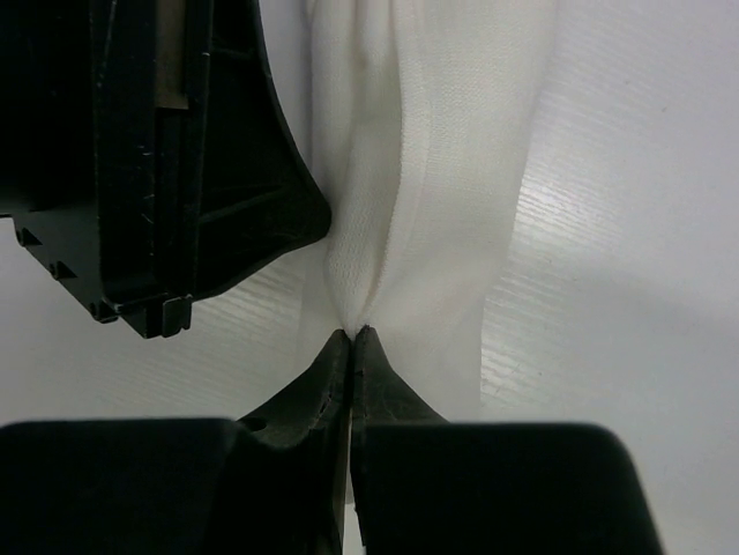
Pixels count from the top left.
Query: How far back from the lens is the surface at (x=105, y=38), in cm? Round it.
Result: Approx. 7cm.
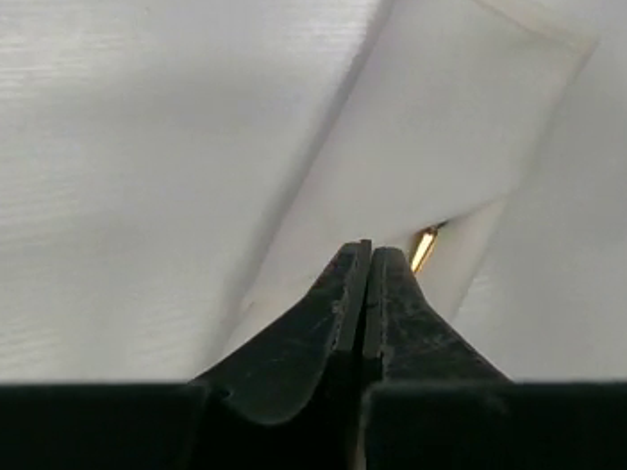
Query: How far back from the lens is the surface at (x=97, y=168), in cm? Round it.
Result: Approx. 28cm.
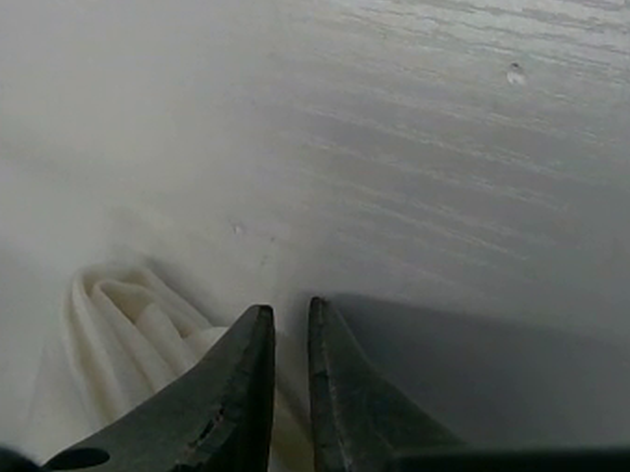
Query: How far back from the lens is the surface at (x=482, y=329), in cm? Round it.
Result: Approx. 13cm.
